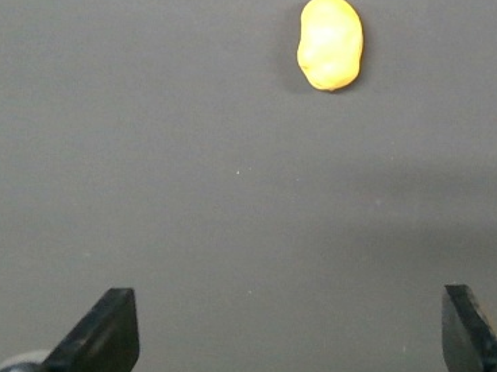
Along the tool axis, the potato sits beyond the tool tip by 36.0 cm.
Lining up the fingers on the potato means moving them 1.5 cm right and 10.9 cm up.
